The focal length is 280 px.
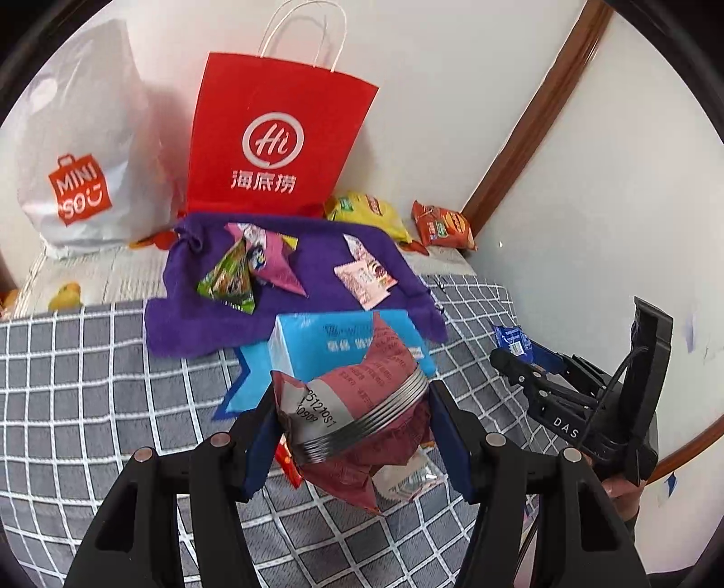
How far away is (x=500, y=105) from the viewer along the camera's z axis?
44.8cm

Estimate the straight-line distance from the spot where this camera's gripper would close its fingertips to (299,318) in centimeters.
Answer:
14.1

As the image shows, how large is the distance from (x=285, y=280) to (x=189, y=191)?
0.202m

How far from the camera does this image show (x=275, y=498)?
191 millimetres

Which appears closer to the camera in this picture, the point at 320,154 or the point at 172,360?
the point at 172,360

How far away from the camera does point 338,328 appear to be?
10.47 inches

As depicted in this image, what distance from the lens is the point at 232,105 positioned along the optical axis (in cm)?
24.3

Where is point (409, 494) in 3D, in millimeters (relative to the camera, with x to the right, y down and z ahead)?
(50, 170, 221)

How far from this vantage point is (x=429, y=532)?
8.26 inches

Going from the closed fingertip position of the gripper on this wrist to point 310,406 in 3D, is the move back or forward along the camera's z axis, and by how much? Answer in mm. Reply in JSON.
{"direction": "back", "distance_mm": 37}

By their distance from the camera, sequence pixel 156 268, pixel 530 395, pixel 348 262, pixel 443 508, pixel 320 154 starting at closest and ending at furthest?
pixel 530 395 → pixel 443 508 → pixel 156 268 → pixel 320 154 → pixel 348 262

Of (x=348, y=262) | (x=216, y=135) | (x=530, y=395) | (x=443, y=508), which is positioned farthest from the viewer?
(x=348, y=262)

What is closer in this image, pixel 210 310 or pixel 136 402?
pixel 136 402

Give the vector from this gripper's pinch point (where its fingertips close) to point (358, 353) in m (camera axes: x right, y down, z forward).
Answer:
(0.002, 0.002, 0.126)

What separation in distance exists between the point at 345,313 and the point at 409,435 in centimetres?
18.8

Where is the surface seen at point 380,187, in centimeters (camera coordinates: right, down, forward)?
(5.2, -27.8, 56.8)

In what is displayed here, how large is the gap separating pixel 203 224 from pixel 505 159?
0.701 metres

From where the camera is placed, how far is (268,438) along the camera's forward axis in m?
0.084

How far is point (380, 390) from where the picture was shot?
0.325 feet

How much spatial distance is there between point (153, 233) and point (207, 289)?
0.533 feet

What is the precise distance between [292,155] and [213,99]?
0.143m

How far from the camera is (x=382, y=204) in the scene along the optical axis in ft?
1.781

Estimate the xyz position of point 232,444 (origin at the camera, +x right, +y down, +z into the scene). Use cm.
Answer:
(-3.6, 3.8, 6.9)

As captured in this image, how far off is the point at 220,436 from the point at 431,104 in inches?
23.81

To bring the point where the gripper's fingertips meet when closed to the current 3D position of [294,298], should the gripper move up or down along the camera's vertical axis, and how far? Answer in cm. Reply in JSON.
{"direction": "up", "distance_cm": 5.5}

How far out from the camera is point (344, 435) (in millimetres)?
91
